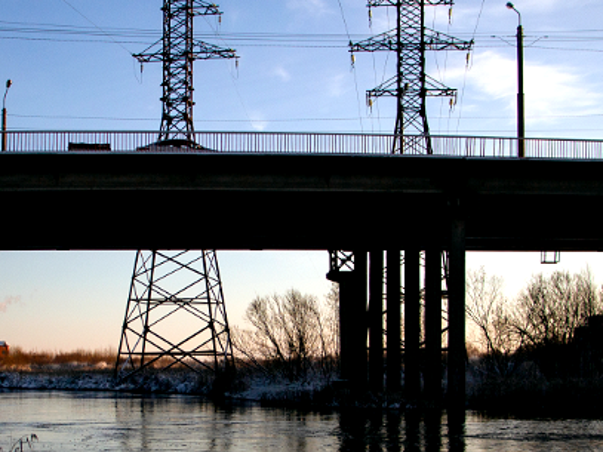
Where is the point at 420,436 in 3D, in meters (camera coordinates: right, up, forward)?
(3.39, -6.14, 24.72)

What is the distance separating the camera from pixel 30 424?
28.3 meters

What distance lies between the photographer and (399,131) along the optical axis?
39029 millimetres

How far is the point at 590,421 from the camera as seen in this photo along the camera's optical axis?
30.5 metres

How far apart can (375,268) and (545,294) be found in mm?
33611

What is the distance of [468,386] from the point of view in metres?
43.0

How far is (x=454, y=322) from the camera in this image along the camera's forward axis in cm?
3203

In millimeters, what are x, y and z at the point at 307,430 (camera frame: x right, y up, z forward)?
(175, -6558, 26759)

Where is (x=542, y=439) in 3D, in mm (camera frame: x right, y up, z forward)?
(6602, -5961, 24053)

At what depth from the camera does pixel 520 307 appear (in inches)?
2827

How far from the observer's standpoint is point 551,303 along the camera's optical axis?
70.2 m

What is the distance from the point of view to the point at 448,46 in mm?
39418

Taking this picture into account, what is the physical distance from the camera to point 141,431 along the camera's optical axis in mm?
25773

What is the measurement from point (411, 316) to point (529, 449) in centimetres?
1532
